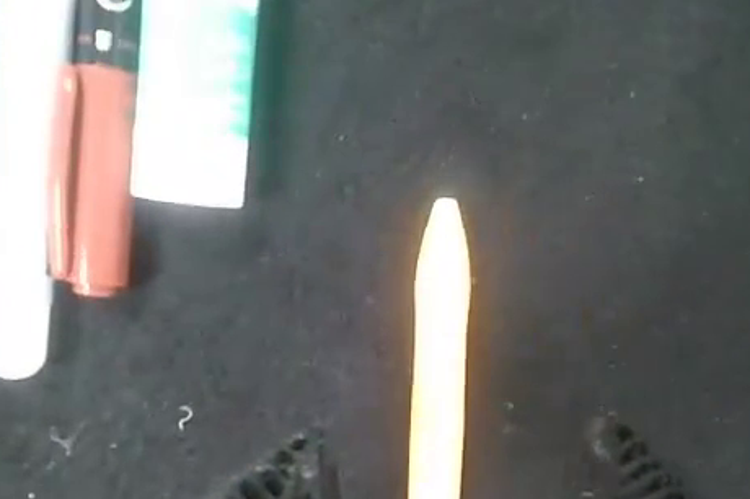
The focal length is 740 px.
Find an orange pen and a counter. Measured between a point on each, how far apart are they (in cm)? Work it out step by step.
Orange pen: pixel (437, 459), depth ≈ 15.5 cm
Counter: pixel (736, 212), depth ≈ 15.8 cm
Difference across the image ≈ 8.2 cm
Depth difference = 15.8 - 15.5 = 0.3 cm
Distance = √(difference across the image² + depth difference²) = √(8.2² + 0.3²) = 8.2 cm
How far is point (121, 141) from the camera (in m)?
0.13
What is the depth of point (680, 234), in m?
0.16
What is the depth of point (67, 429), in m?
0.15
